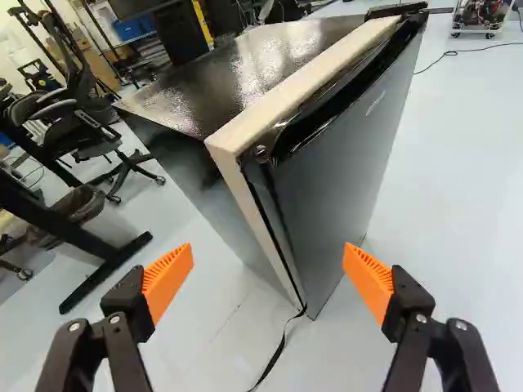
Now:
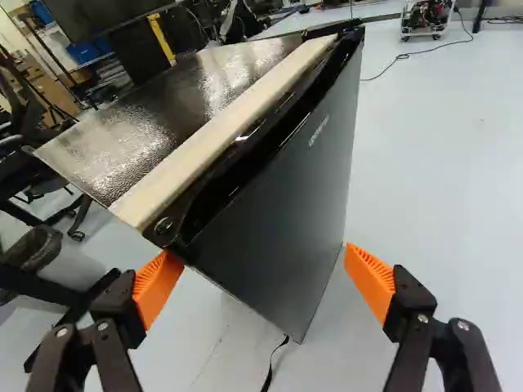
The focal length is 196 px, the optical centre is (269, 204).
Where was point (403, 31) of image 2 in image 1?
[454, 27]
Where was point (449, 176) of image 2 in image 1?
[486, 181]
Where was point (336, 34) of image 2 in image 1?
[399, 16]
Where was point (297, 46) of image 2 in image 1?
[359, 24]
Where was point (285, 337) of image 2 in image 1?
[300, 312]
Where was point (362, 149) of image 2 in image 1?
[396, 144]
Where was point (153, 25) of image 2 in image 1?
[195, 6]
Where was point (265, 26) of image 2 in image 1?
[306, 13]
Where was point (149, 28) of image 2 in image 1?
[191, 8]
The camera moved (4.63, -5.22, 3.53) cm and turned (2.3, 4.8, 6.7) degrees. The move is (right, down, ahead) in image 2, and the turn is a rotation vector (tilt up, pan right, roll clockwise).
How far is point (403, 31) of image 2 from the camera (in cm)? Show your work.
In image 1: (454, 27)
Lens distortion: too large to triangulate
Estimated depth ~ 236.6 cm
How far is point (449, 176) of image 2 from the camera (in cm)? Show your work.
In image 1: (486, 181)
Lens distortion: too large to triangulate
Estimated depth ~ 105.1 cm
